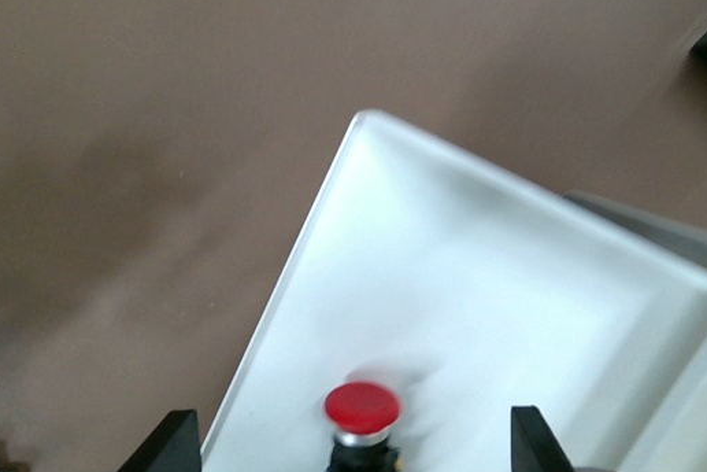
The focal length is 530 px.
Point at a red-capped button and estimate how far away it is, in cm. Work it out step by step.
Position in the image: (361, 408)
Opposite edges: (325, 408), (399, 408)
Apparent size = 399 - 325 = 74 px
Real size: about 3.7 cm
Distance from the camera = focal length * real size / apparent size = 530 * 3.7 / 74 = 26.5 cm
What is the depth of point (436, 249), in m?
0.27
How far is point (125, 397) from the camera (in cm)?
45.1
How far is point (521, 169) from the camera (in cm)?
41.3
